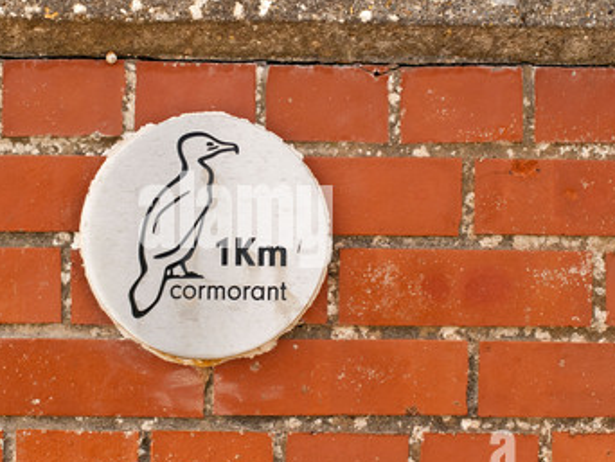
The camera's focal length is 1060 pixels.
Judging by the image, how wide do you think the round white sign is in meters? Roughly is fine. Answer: 0.21
